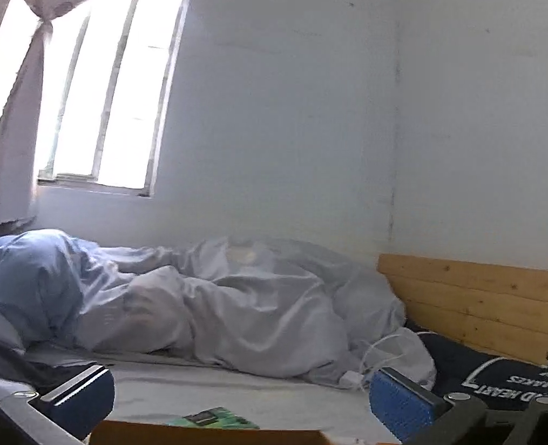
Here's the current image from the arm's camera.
[INFO] the green pack near x=216, y=417 depth: 0.53 m
[INFO] relative depth the surface at x=409, y=315 wrt the surface at x=538, y=201: 0.39 m
[INFO] the surface at x=163, y=191 camera distance: 1.40 m
[INFO] farther target (the surface at x=171, y=20, the surface at x=298, y=442): the surface at x=171, y=20
[INFO] farther from camera (the surface at x=332, y=38 vs the surface at x=86, y=188): the surface at x=332, y=38
